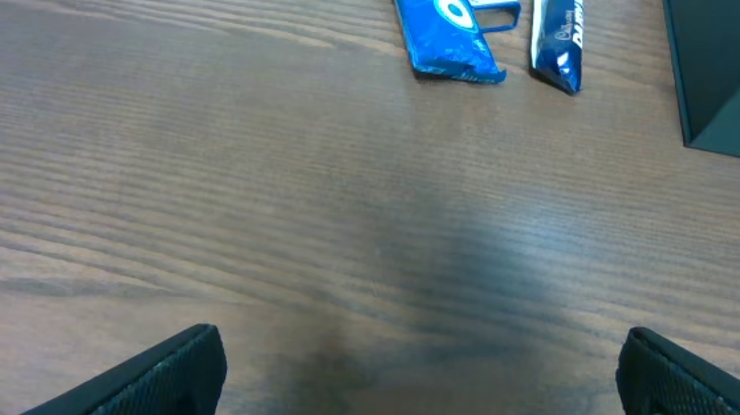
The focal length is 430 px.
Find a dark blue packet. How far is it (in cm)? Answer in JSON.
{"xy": [446, 43], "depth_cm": 25.3}
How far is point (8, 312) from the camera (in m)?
0.189
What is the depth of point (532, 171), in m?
0.243
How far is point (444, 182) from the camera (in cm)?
23.7
